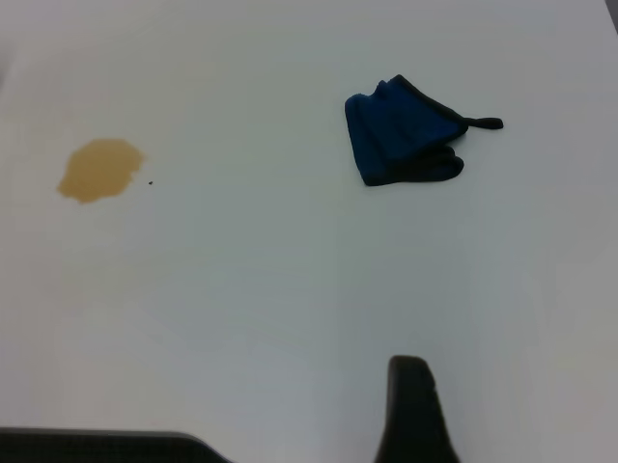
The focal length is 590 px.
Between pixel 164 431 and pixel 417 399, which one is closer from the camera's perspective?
pixel 417 399

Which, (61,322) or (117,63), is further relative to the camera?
(117,63)

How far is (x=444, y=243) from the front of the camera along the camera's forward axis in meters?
0.545

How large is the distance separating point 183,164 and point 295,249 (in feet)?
0.521

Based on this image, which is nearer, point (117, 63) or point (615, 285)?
point (615, 285)

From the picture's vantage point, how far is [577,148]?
60.0 cm

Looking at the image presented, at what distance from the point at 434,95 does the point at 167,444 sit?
44.7 centimetres

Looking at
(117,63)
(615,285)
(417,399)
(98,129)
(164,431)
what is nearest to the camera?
(417,399)

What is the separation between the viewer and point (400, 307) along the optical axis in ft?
1.678

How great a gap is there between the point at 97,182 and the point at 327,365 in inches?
11.97

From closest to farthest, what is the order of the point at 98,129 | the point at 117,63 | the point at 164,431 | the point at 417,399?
the point at 417,399 < the point at 164,431 < the point at 98,129 < the point at 117,63

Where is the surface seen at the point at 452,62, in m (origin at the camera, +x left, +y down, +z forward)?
(-0.170, -0.200, 0.677)

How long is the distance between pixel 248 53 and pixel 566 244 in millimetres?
411

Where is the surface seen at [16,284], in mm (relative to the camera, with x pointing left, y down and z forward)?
(261, 43, 540)

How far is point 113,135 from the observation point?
63.6 centimetres

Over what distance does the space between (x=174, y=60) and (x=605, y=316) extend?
531 millimetres

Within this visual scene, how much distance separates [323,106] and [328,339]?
27.5 cm

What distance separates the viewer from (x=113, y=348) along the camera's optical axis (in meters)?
0.502

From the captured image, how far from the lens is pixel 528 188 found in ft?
1.887

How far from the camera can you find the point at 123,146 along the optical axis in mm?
627

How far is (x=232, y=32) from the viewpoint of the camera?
722 mm

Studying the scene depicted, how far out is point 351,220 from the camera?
56.4 centimetres

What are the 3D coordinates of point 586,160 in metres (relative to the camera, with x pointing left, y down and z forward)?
(-0.281, -0.076, 0.590)
